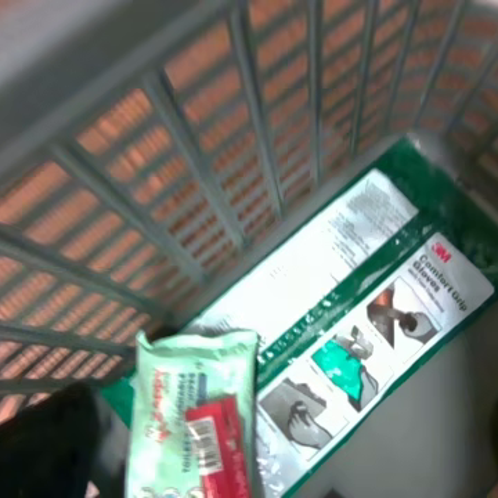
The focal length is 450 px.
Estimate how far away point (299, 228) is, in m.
0.346
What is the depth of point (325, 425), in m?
0.309
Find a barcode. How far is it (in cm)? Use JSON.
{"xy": [202, 433], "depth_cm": 27.8}
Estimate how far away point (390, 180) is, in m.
0.354
